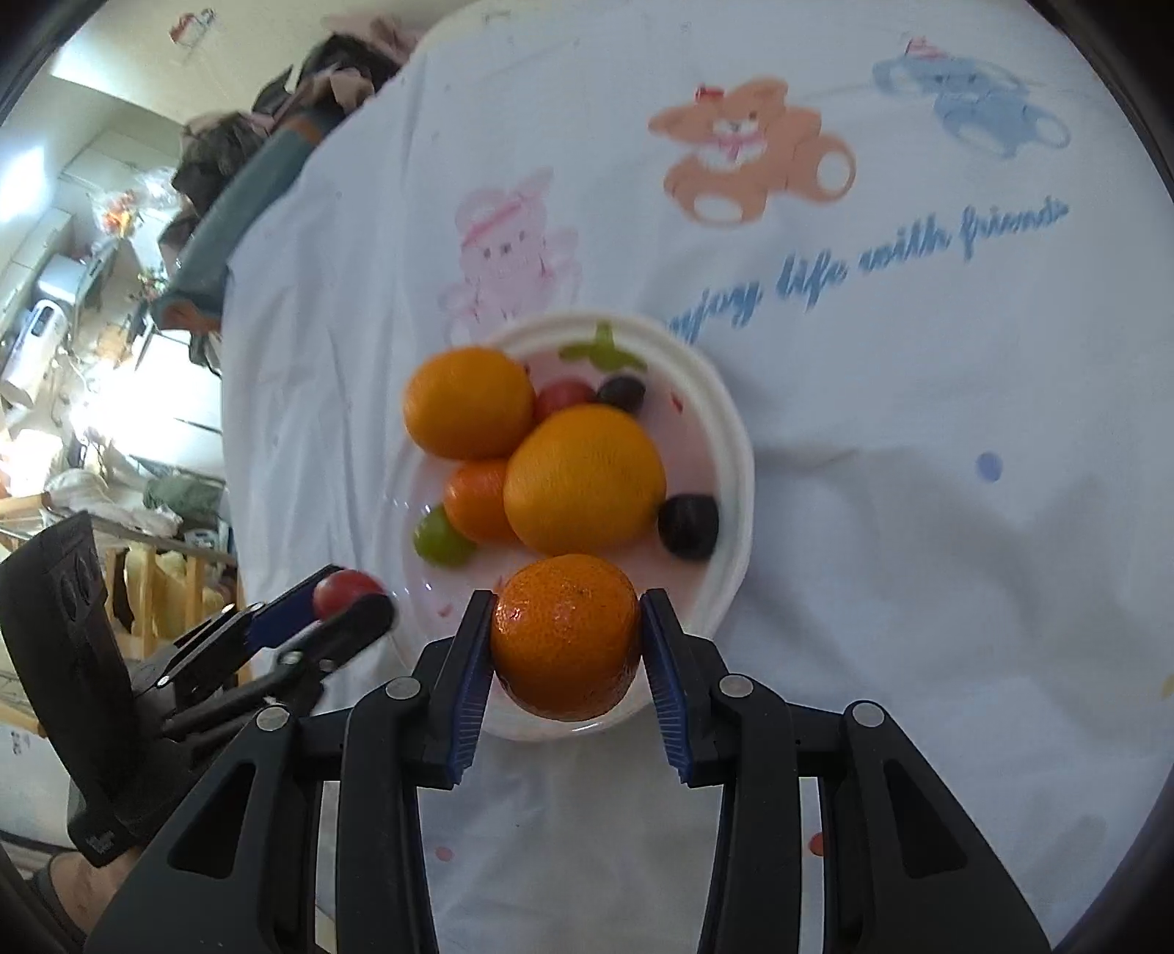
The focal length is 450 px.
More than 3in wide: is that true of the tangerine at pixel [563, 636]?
no

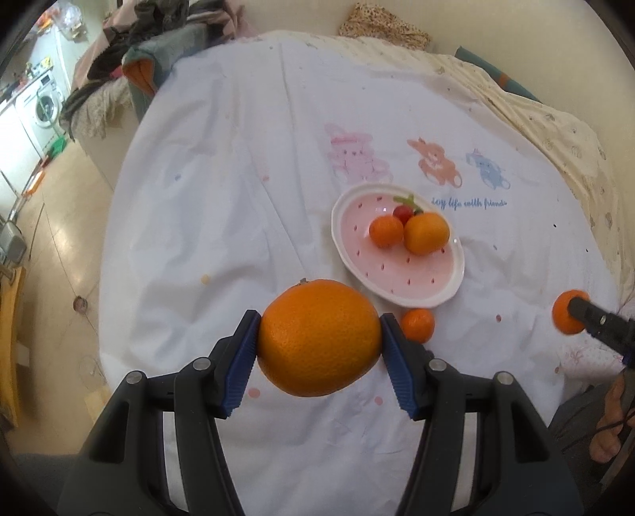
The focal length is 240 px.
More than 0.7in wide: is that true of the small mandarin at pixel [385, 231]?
yes

